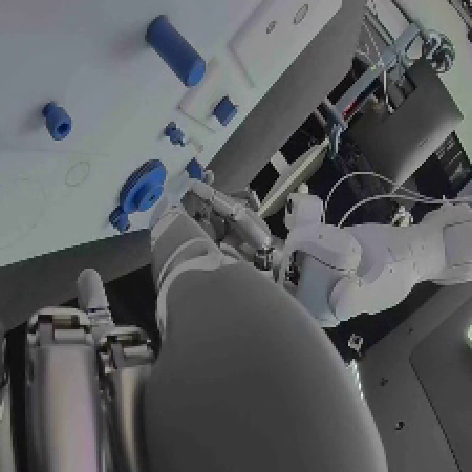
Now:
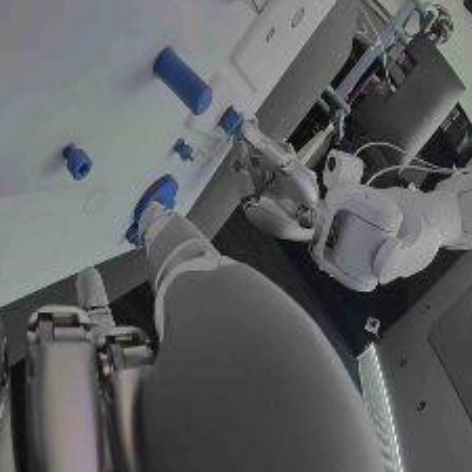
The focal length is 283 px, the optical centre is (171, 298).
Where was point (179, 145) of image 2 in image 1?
[170, 129]
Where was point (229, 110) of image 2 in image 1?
[224, 100]
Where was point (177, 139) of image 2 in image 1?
[168, 121]
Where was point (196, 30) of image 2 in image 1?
[194, 5]
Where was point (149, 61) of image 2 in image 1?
[142, 28]
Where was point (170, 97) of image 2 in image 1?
[162, 68]
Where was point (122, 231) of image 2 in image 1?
[106, 213]
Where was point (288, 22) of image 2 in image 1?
[290, 17]
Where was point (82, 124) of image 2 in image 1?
[68, 85]
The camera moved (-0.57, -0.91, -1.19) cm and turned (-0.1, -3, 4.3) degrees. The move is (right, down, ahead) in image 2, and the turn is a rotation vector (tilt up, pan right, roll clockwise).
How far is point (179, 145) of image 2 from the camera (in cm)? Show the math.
Same point in image 1: (170, 129)
Lens distortion: too large to triangulate
Depth ≈ 26.4 cm
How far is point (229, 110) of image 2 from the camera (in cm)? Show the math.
Same point in image 1: (224, 100)
Lens distortion: too large to triangulate
Depth ≈ 27.4 cm
